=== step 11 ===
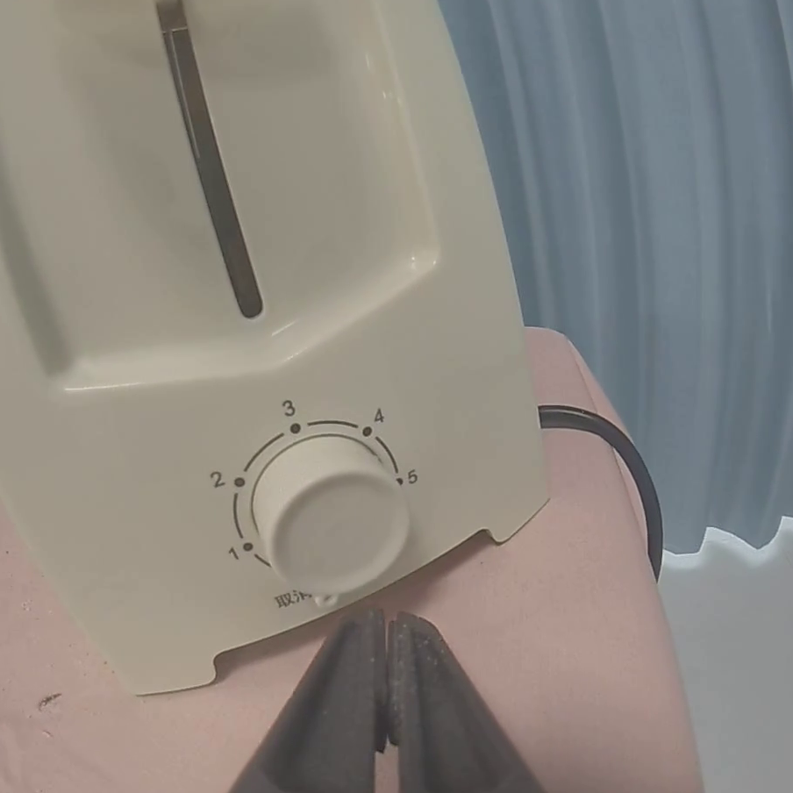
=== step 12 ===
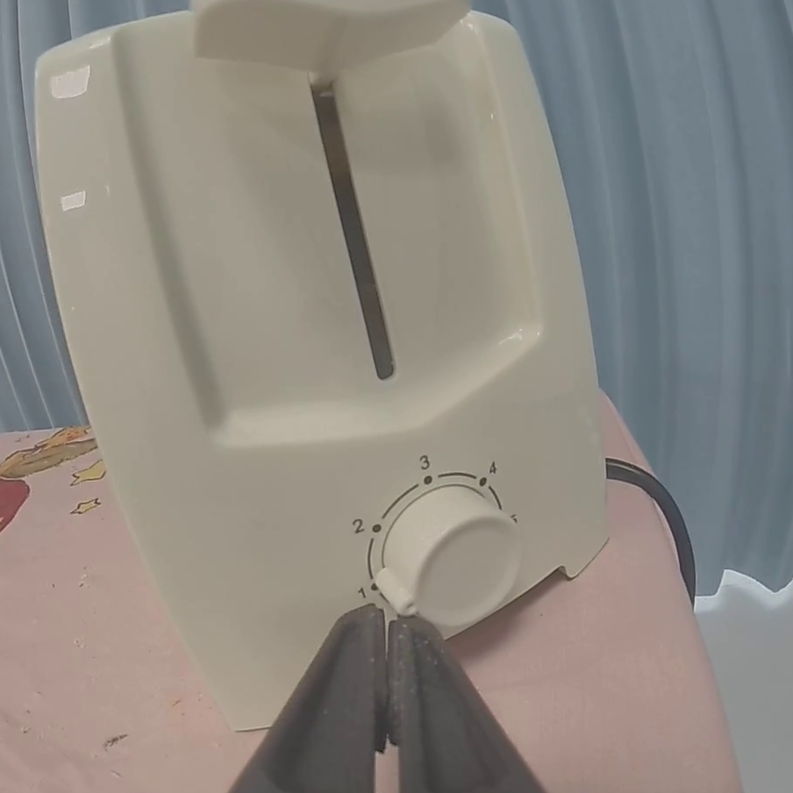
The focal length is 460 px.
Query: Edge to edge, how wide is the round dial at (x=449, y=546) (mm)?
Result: 30 millimeters
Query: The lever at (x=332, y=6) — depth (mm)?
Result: 55 millimeters
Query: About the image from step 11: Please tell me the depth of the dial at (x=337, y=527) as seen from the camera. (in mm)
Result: 82 millimeters
